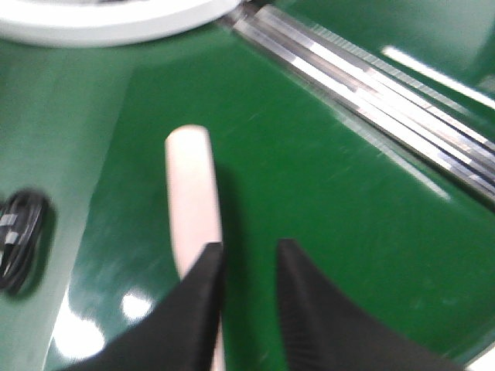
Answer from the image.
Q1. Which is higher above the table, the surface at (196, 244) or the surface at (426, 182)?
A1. The surface at (196, 244)

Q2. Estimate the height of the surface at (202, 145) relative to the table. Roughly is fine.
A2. 58 mm

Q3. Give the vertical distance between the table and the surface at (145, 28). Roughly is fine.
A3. 22 mm

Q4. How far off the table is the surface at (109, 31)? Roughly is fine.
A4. 23 mm

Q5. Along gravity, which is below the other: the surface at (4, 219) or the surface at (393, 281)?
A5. The surface at (393, 281)

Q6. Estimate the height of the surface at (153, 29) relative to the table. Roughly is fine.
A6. 18 mm

